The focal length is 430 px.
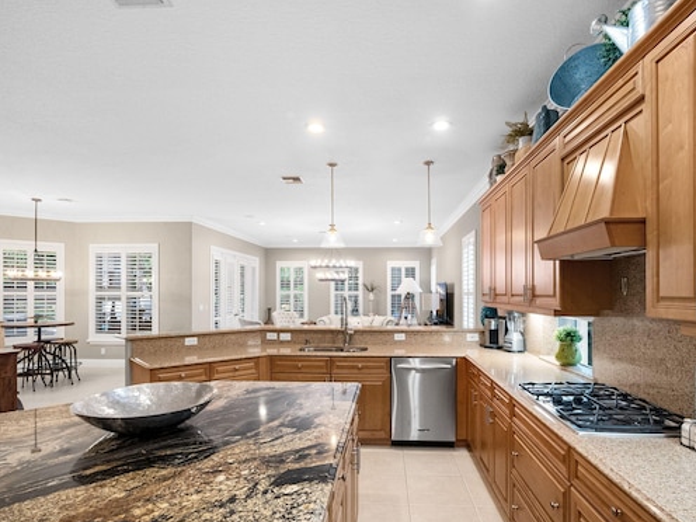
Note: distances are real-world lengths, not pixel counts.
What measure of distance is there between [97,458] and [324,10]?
2.15 metres

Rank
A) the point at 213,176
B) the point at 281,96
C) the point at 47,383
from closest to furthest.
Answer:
the point at 281,96
the point at 213,176
the point at 47,383

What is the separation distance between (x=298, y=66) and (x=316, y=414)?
2.06 m

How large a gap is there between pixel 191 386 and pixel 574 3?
252cm

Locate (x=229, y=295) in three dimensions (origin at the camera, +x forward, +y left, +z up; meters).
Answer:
(9.97, 2.72, -0.83)

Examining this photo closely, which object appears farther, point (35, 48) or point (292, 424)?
point (35, 48)

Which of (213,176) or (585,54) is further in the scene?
(213,176)

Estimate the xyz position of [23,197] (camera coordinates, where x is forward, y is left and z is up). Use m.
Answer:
(6.58, 4.74, 0.90)

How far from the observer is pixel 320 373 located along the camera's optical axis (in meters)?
4.15

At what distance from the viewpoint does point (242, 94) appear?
3.10 meters

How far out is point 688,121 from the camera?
4.34 ft

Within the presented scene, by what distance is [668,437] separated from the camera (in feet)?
5.08

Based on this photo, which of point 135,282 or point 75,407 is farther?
point 135,282

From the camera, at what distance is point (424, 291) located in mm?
12159

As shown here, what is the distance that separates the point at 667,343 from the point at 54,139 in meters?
4.96

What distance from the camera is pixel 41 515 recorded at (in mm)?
1032

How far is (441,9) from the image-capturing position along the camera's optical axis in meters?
2.14

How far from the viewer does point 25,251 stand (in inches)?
313

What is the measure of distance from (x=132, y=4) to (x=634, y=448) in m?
2.91

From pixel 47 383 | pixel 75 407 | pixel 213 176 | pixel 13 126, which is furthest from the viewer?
pixel 47 383

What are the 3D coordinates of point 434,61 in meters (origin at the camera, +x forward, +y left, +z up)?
(2.58, -0.52, 1.17)

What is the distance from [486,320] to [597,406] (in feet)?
8.27

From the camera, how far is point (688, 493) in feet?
3.64
